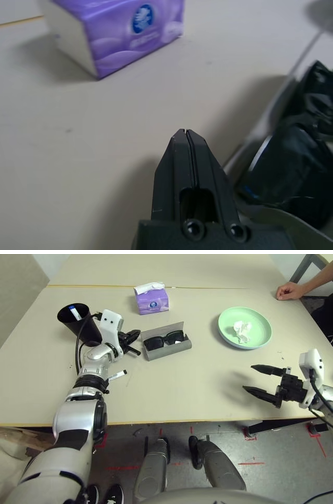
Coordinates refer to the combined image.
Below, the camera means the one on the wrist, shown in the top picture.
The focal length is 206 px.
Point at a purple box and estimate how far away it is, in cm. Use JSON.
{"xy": [124, 34], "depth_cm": 19.0}
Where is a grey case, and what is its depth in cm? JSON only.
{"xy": [244, 156], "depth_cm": 14.9}
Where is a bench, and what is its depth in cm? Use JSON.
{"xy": [119, 119], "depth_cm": 17.4}
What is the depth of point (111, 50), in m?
0.19
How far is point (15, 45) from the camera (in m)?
0.25
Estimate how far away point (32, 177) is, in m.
0.14
